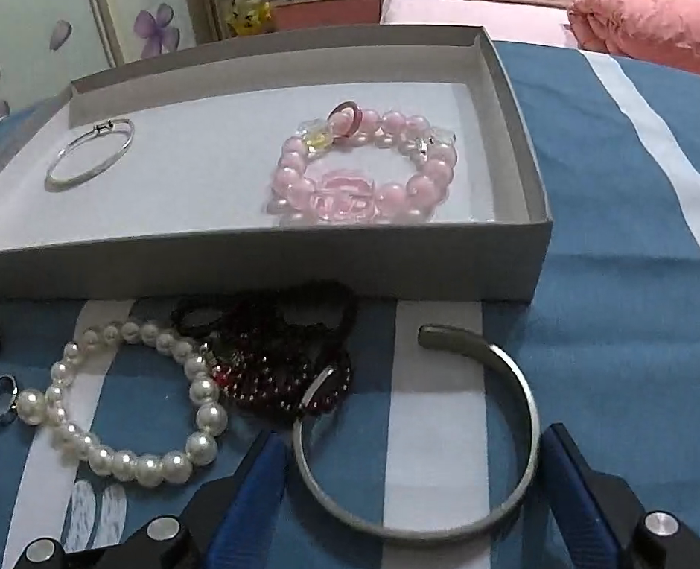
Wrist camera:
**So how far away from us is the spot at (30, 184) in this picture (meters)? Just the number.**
0.258

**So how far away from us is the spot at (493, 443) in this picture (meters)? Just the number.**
0.115

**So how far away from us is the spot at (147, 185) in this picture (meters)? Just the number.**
0.222

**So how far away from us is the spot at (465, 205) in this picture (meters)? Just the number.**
0.178

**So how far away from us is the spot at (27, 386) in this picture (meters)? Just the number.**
0.147

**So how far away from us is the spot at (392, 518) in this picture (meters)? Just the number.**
0.105

